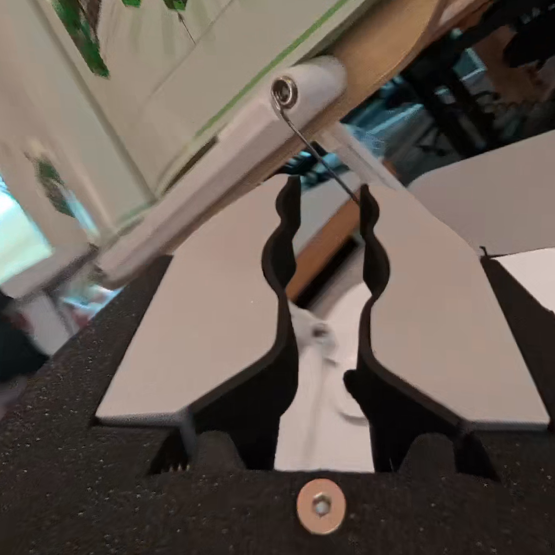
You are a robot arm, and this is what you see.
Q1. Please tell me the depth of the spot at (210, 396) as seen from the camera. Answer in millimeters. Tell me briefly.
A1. From the lens, the spot at (210, 396) is about 70 millimeters away.

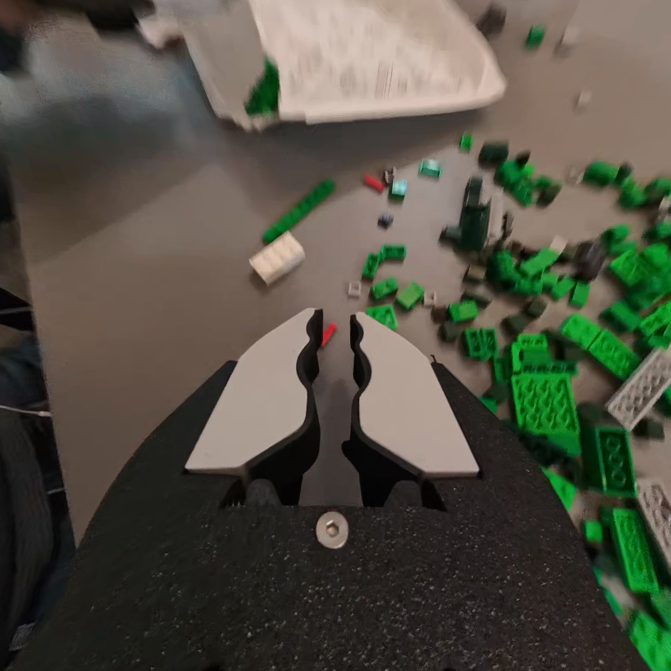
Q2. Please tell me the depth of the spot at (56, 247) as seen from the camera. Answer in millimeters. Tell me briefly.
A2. From the lens, the spot at (56, 247) is about 198 millimeters away.

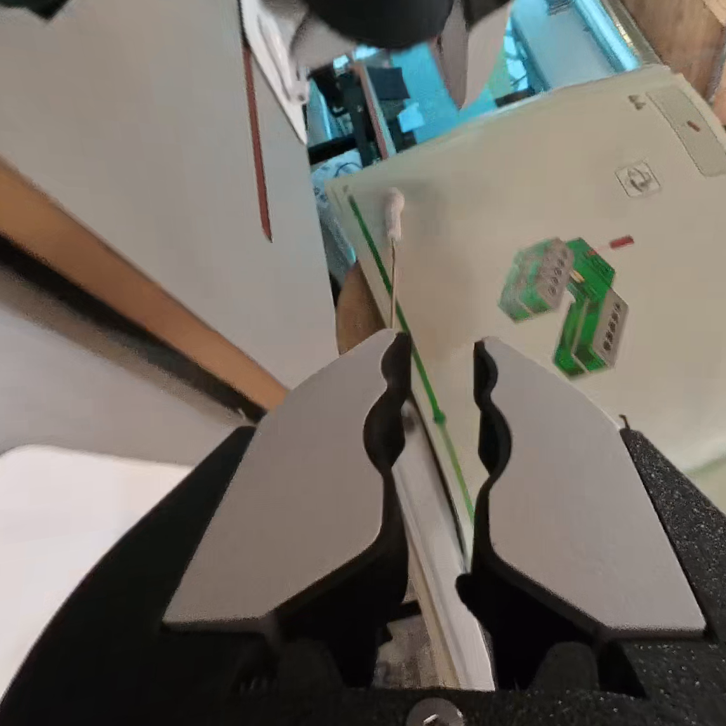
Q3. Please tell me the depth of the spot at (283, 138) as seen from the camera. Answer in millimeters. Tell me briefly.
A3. From the lens, the spot at (283, 138) is about 664 millimeters away.

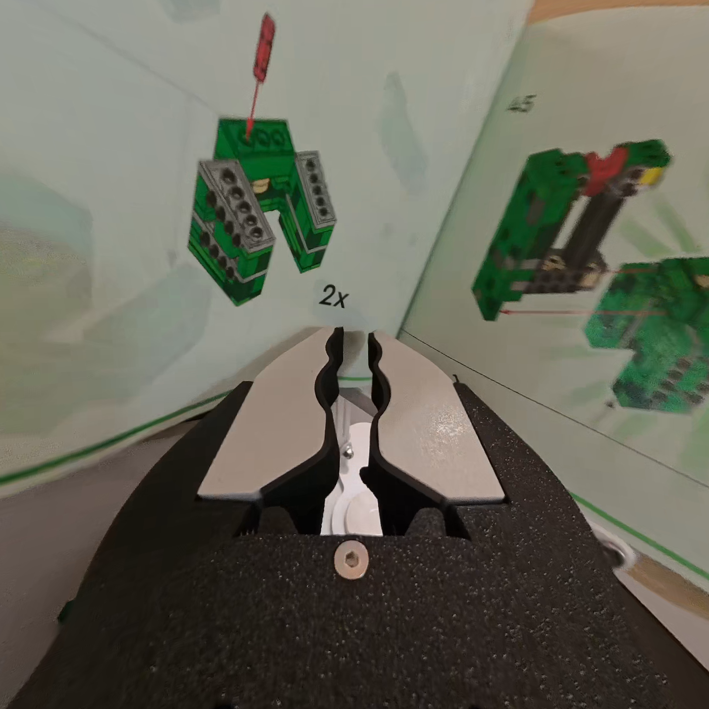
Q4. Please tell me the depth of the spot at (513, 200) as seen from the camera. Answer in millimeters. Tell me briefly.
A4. From the lens, the spot at (513, 200) is about 132 millimeters away.

